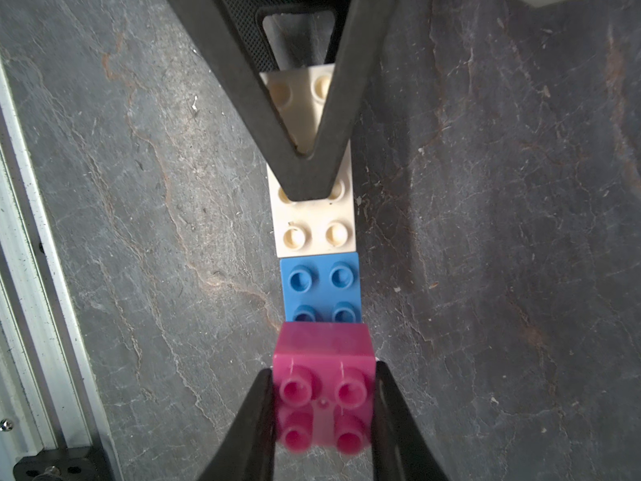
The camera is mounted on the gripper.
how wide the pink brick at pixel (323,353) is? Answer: 2.9 cm
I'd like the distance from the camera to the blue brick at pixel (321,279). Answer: 10.2 cm
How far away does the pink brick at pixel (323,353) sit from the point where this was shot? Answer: 8.0 cm
